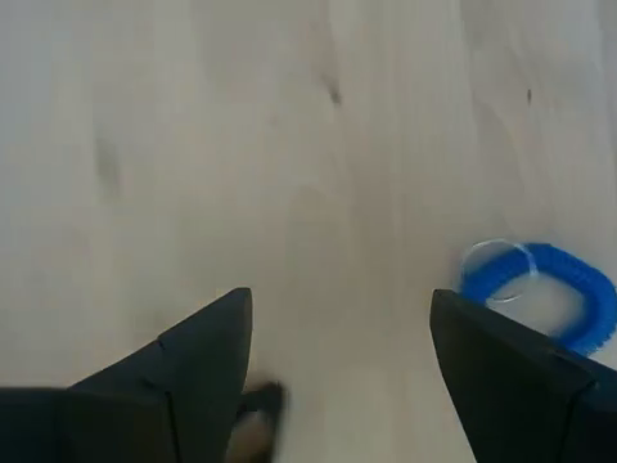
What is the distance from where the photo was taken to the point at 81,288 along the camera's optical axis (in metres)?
0.159

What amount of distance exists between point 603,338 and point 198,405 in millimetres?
152

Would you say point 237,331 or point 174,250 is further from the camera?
point 174,250

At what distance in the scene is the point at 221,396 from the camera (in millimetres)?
80

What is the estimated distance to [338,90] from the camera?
6.06 inches

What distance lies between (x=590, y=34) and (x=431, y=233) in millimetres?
92

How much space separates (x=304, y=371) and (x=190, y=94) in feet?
0.371

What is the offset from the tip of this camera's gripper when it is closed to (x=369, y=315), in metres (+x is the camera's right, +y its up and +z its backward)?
(0.015, -0.012, -0.049)

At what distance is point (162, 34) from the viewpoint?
15.3cm

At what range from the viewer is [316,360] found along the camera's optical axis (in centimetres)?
16.0

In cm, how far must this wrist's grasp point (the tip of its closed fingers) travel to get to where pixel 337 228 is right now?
5.2

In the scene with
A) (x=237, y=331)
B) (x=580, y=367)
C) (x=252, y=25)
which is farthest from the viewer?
(x=252, y=25)

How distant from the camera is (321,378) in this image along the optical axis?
0.161m

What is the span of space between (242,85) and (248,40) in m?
0.016

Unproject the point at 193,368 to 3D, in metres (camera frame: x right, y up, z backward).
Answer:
(-0.018, -0.022, -0.065)

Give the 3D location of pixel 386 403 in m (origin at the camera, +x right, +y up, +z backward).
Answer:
(0.030, -0.067, -0.161)

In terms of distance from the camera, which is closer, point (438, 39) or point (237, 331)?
point (237, 331)

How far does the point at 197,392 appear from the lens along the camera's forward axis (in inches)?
2.63

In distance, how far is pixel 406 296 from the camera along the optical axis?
158 mm

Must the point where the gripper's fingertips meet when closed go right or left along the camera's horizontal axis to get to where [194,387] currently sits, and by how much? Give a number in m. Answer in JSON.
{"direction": "left", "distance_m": 0.026}

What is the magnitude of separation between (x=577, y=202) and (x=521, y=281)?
0.118 feet

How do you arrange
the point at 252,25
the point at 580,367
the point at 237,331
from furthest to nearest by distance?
the point at 252,25, the point at 237,331, the point at 580,367

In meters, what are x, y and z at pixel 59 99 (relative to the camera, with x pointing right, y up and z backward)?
(-0.094, 0.050, -0.155)

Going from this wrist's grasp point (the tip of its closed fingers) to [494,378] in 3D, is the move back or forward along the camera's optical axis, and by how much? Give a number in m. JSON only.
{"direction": "back", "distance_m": 0.033}

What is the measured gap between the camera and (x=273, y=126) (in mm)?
155

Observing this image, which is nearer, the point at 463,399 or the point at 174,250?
the point at 463,399
